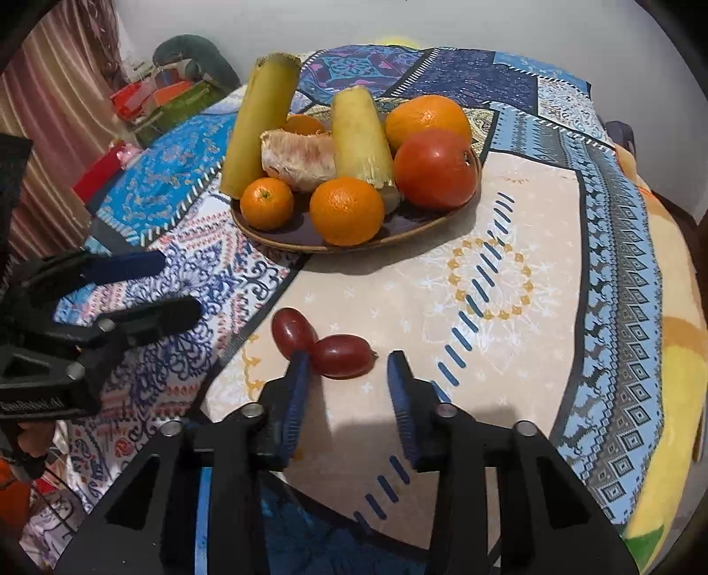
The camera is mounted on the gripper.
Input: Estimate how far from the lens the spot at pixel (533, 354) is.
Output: Roughly 113 millimetres.
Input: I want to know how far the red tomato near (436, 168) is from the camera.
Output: Roughly 122 millimetres.
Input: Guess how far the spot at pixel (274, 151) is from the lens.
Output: Roughly 152 millimetres.
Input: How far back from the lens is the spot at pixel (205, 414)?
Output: Roughly 120 millimetres.
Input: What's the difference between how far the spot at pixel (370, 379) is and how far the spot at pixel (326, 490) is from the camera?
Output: Roughly 27 millimetres.
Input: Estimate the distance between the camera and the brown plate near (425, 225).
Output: Roughly 138 millimetres.
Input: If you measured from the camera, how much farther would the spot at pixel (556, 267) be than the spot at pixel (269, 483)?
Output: Roughly 32 millimetres.
